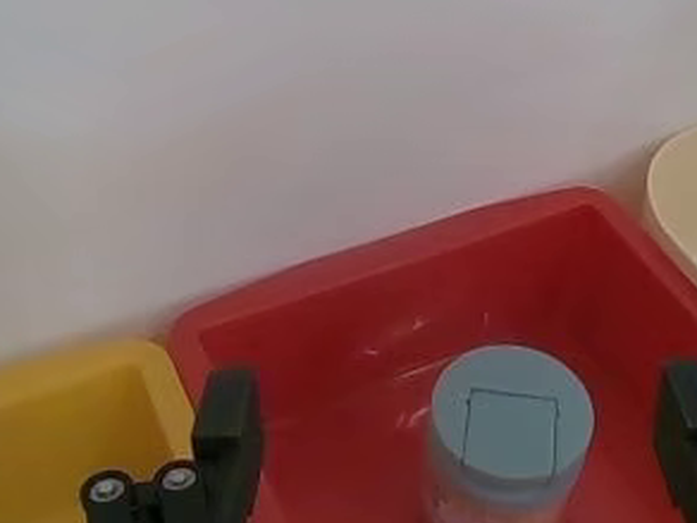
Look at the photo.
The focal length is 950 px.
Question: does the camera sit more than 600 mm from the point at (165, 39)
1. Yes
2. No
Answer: 2. No

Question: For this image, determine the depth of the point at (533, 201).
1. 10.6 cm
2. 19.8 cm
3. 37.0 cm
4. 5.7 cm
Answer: 3. 37.0 cm

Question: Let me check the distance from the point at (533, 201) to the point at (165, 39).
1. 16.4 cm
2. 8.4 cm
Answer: 1. 16.4 cm

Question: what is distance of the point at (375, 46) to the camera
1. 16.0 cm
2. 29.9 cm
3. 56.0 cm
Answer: 2. 29.9 cm

